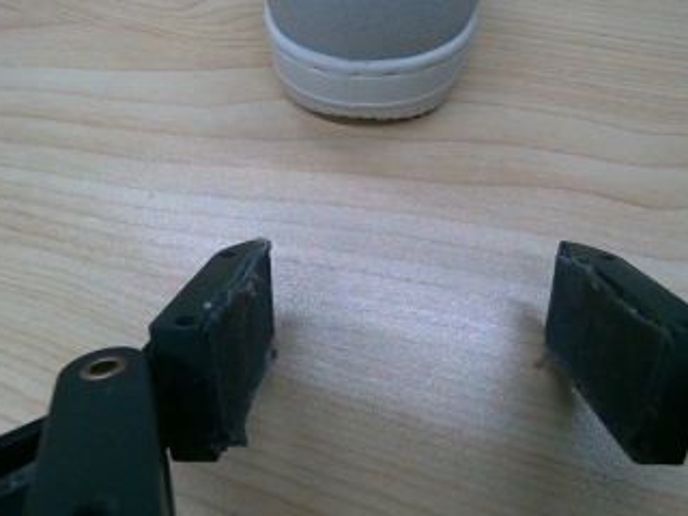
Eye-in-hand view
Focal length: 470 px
| range to the spot at <248, 119> | 0.141 meters |
| the spot at <280, 420> depth (from camera) | 0.099 meters |
| the spot at <33, 228> range from camera | 0.125 meters |
| viewer distance to the spot at <383, 59> | 0.118 meters |
| estimated depth of the spot at <18, 276> | 0.119 meters |
| z offset the spot at <56, 256> from the spot at <383, 437> | 0.025 meters |
| Euclidean the spot at <56, 256>–the spot at <383, 59> | 0.096 meters |
